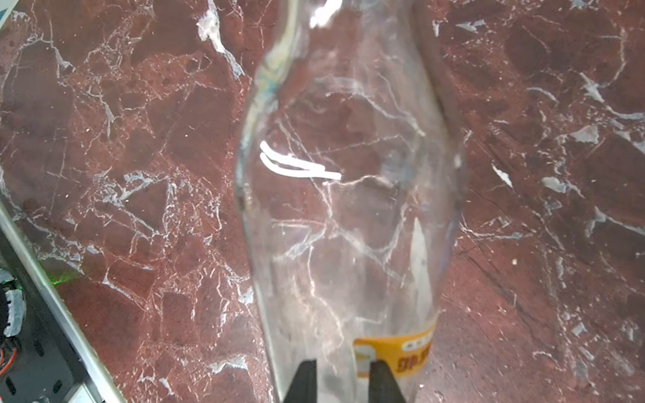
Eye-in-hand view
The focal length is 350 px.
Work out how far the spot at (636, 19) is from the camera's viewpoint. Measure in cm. 18.5 centimeters
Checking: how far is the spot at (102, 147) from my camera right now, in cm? 31.4 centimeters
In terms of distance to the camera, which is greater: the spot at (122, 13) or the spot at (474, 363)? The spot at (122, 13)
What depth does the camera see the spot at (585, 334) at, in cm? 18.5 centimeters
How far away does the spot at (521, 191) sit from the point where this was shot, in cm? 20.0 centimeters
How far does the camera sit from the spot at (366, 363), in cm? 19.5 centimeters
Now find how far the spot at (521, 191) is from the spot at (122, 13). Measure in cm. 36.0 centimeters
